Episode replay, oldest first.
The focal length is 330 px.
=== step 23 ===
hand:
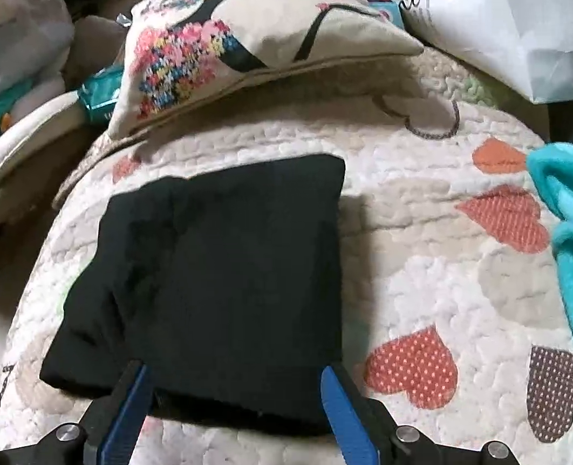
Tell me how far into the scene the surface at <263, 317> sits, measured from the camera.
16.8 cm
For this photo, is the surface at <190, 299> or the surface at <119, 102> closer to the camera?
The surface at <190, 299>
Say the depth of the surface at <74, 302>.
18.9 cm
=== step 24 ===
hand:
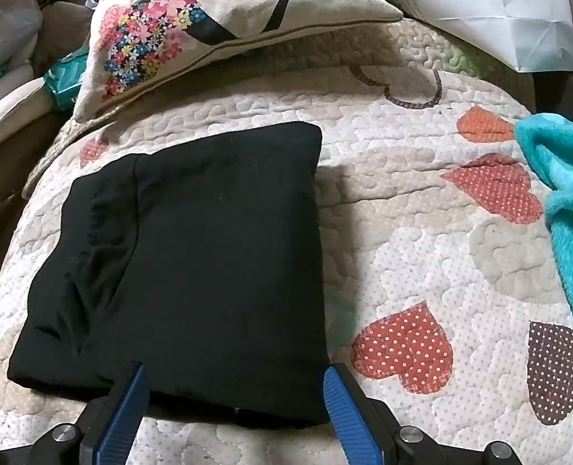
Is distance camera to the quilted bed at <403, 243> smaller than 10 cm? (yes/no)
No
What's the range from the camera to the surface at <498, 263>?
20.9 cm
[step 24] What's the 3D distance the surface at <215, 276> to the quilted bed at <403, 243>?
13.8 cm
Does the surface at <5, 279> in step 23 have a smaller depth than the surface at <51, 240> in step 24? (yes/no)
No
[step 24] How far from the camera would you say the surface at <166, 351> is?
13.7 cm
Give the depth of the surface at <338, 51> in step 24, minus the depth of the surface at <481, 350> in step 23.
20.6 cm
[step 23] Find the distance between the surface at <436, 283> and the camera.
23.1 cm
